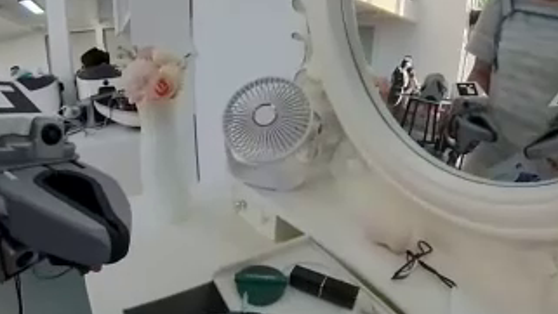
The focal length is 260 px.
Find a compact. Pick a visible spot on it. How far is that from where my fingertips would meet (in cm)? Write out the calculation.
Where the fingertips would meet: at (227, 309), depth ≈ 10.7 cm
Compact: at (259, 285), depth ≈ 26.5 cm
Forward = object depth − fingertip depth = 26.5 − 10.7 = 15.8 cm
Right of the fingertips ≈ 2.4 cm
Down from the fingertips ≈ 5.1 cm
Total distance = √(forward² + right² + down²) = √(15.8² + 2.4² + 5.1²) = 16.8 cm
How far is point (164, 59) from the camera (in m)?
0.392
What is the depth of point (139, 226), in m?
0.498
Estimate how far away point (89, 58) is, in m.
2.233
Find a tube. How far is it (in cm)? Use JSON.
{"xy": [322, 288], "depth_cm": 25.4}
